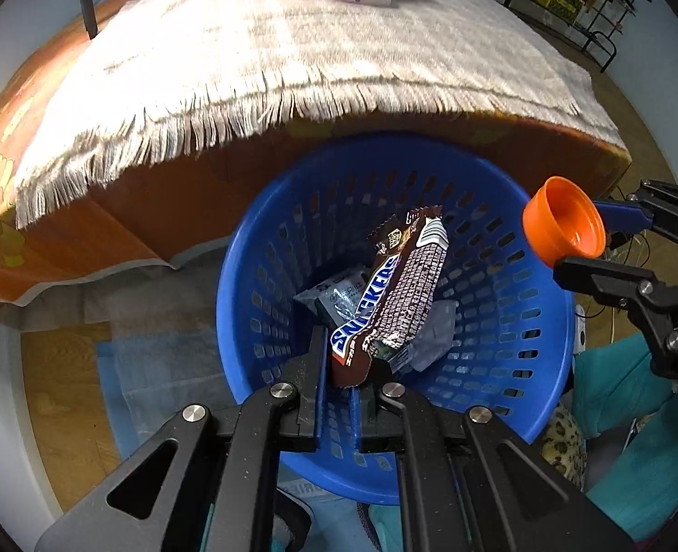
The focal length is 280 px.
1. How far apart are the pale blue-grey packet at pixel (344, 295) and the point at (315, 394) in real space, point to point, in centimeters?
My estimate is 25.3 centimeters.
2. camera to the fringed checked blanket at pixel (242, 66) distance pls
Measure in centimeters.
I'd say 12.6 centimeters.
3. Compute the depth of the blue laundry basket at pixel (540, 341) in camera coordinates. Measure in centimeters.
18.5 centimeters from the camera.
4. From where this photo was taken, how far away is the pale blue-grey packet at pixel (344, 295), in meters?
Its depth is about 0.330 meters.
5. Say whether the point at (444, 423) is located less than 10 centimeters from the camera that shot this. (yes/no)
Yes.
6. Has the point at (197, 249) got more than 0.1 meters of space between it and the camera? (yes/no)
Yes.
